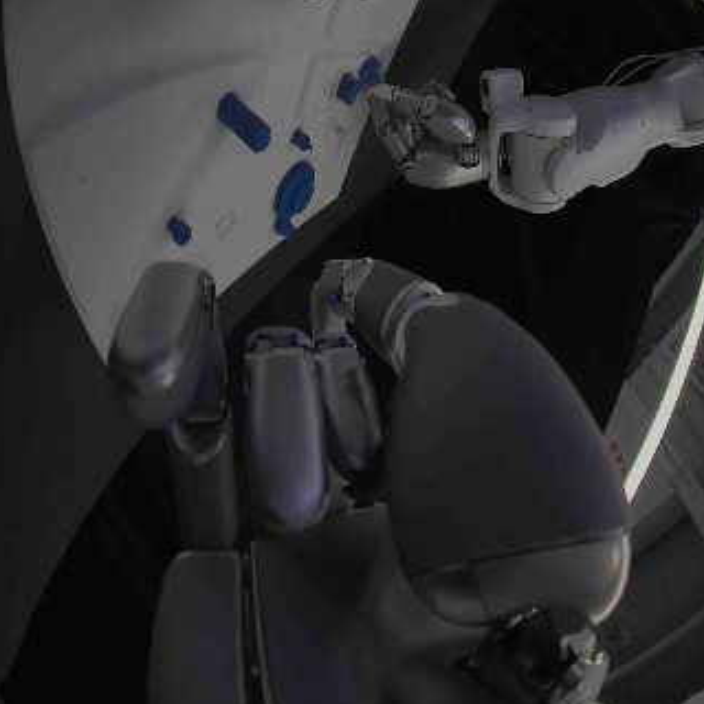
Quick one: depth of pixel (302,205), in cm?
Approximately 33.5 centimeters.
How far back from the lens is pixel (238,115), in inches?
Approximately 6.0 inches.
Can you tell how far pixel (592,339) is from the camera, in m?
Approximately 0.816 meters.
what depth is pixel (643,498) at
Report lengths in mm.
Approximately 1440 millimeters.
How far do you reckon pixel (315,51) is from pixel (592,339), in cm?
Approximately 109.1 centimeters.
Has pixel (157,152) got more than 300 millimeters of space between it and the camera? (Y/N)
N.
